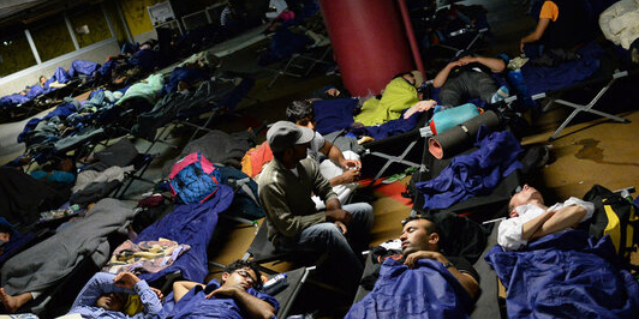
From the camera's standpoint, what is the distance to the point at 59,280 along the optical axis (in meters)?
4.93

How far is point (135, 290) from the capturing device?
4117mm

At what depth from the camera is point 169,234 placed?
5.34 m

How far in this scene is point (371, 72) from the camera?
25.1 ft

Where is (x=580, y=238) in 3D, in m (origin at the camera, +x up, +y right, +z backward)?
(-0.40, 1.33, -3.04)

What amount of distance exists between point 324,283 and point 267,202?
2.41ft

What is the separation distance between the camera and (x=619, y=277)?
281 centimetres

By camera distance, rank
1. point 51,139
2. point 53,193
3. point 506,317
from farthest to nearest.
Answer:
point 51,139 → point 53,193 → point 506,317

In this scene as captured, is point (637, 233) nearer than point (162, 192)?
Yes

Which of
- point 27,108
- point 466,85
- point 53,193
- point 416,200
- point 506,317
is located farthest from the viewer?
point 27,108

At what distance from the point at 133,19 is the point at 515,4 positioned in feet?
52.0

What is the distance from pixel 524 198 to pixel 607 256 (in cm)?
73

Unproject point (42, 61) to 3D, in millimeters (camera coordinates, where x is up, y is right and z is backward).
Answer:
(3573, -10090, -20615)

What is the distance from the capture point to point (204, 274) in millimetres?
4806

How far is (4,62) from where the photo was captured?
2000 centimetres

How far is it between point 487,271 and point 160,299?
2.32 meters

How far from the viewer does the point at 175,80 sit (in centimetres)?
1072

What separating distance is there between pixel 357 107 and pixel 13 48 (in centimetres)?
1796

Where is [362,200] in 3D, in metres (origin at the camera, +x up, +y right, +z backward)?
(-0.40, 0.41, -5.62)

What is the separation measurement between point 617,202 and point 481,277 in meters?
0.84

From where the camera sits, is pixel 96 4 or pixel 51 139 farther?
pixel 96 4

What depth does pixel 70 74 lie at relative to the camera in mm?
18846

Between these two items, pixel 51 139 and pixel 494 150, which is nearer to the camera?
pixel 494 150
